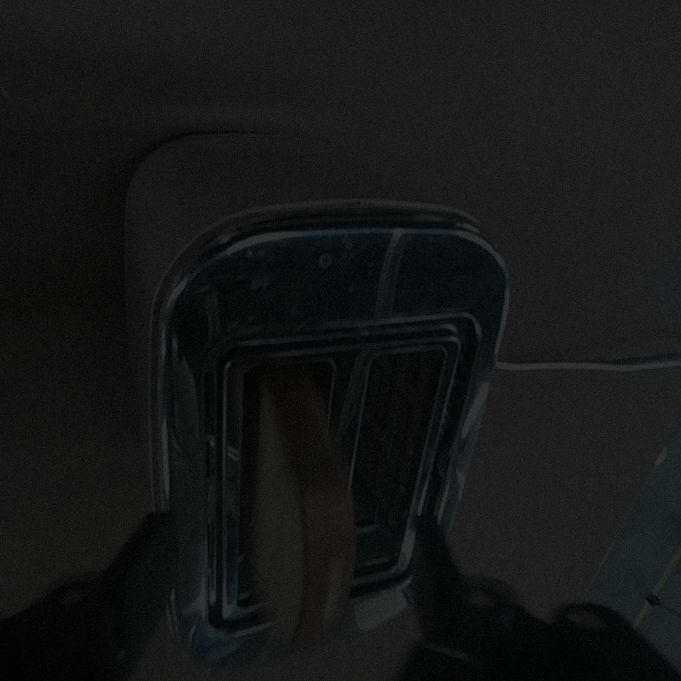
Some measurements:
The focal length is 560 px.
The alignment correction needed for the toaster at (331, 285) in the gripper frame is 0.010 m to the right and 0.073 m up.
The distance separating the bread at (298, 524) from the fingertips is 0.044 m.
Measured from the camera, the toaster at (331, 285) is 0.206 m away.
